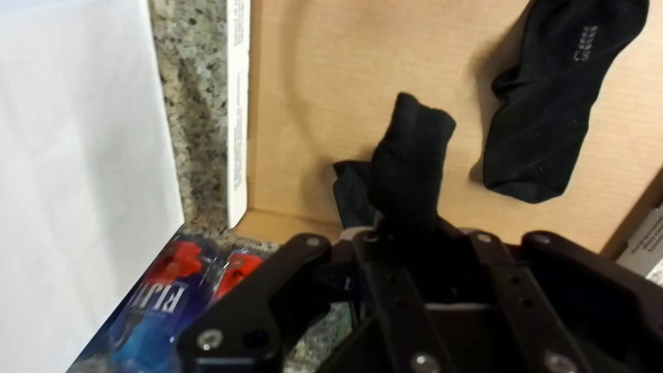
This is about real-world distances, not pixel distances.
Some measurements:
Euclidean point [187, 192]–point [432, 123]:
0.330 m.
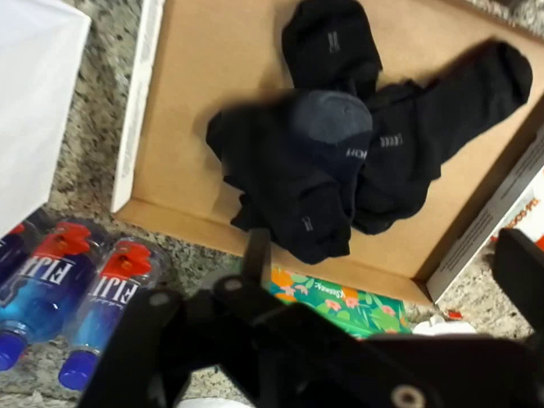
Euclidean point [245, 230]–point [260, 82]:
0.168 m.
